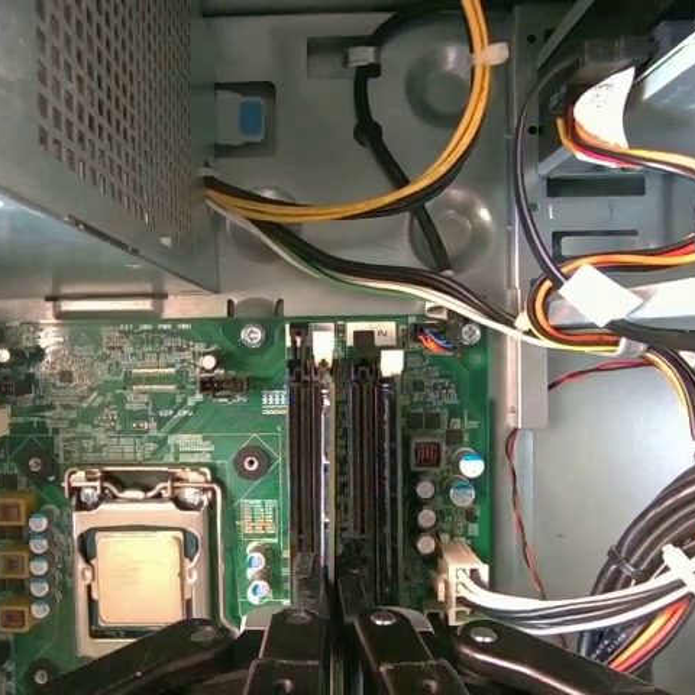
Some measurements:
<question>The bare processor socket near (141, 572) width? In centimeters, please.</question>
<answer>3.1</answer>
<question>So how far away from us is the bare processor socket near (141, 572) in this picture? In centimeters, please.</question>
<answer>19.2</answer>
